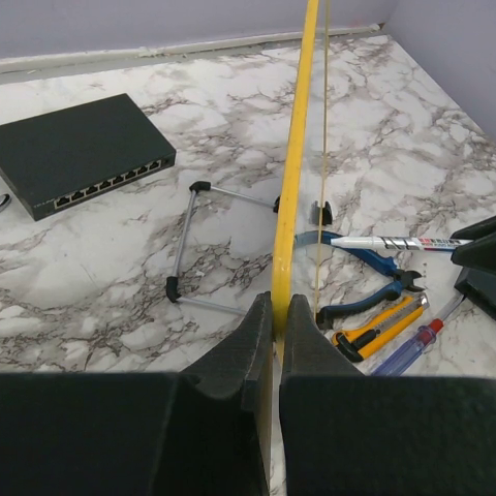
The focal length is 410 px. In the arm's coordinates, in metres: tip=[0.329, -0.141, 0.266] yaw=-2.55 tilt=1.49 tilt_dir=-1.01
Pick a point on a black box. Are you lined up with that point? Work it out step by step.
Black box: pixel (58, 159)
Going straight down, the gripper lands at: (283, 304)
Offset right in the image ≈ -0.175 m
Offset up in the image ≈ 0.234 m
Image right, in the arm's axes = (cos(yaw), sin(yaw)) = (cos(-2.55), sin(-2.55)) = (-0.830, -0.558)
Image up, in the arm's axes = (-sin(yaw), cos(yaw)) = (0.558, -0.830)
Move = offset right · image right + offset up · image up = -0.175 · (-0.830, -0.558) + 0.234 · (0.558, -0.830) = (0.276, -0.097) m
Target = tip + move = (0.329, -0.141) + (0.276, -0.097) = (0.605, -0.238) m
Length of the move = √(0.276² + (-0.097)²) = 0.293 m
Lined up (within 0.02 m)? 0.293 ≥ 0.02, so no
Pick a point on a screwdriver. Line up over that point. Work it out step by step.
Screwdriver: pixel (405, 355)
Going straight down, the gripper lands at: (283, 304)
Offset right in the image ≈ 0.210 m
Offset up in the image ≈ 0.089 m, ignoring height (the point only appears below the landing spot because of the viewpoint)
Image right, in the arm's axes = (cos(yaw), sin(yaw)) = (cos(-2.55), sin(-2.55)) = (-0.830, -0.558)
Image up, in the arm's axes = (-sin(yaw), cos(yaw)) = (0.558, -0.830)
Move = offset right · image right + offset up · image up = 0.210 · (-0.830, -0.558) + 0.089 · (0.558, -0.830) = (-0.125, -0.191) m
Target = tip + move = (0.329, -0.141) + (-0.125, -0.191) = (0.204, -0.332) m
Length of the move = √((-0.125)² + (-0.191)²) = 0.228 m
Lined up before moving (within 0.02 m)? 0.228 ≥ 0.02, so no
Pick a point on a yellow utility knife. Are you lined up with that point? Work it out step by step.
Yellow utility knife: pixel (357, 343)
Going straight down, the gripper lands at: (283, 304)
Offset right in the image ≈ 0.148 m
Offset up in the image ≈ 0.092 m, ignoring height (the point only appears below the landing spot because of the viewpoint)
Image right, in the arm's axes = (cos(yaw), sin(yaw)) = (cos(-2.55), sin(-2.55)) = (-0.830, -0.558)
Image up, in the arm's axes = (-sin(yaw), cos(yaw)) = (0.558, -0.830)
Move = offset right · image right + offset up · image up = 0.148 · (-0.830, -0.558) + 0.092 · (0.558, -0.830) = (-0.072, -0.159) m
Target = tip + move = (0.329, -0.141) + (-0.072, -0.159) = (0.257, -0.300) m
Length of the move = √((-0.072)² + (-0.159)²) = 0.175 m
Lined up (within 0.02 m)? 0.175 ≥ 0.02, so no
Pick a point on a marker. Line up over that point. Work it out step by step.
Marker: pixel (379, 240)
Going straight down, the gripper lands at: (283, 304)
Offset right in the image ≈ 0.087 m
Offset up in the image ≈ 0.097 m
Image right, in the arm's axes = (cos(yaw), sin(yaw)) = (cos(-2.55), sin(-2.55)) = (-0.830, -0.558)
Image up, in the arm's axes = (-sin(yaw), cos(yaw)) = (0.558, -0.830)
Move = offset right · image right + offset up · image up = 0.087 · (-0.830, -0.558) + 0.097 · (0.558, -0.830) = (-0.018, -0.129) m
Target = tip + move = (0.329, -0.141) + (-0.018, -0.129) = (0.311, -0.270) m
Length of the move = √((-0.018)² + (-0.129)²) = 0.130 m
Lined up before moving (within 0.02 m)? 0.130 ≥ 0.02, so no
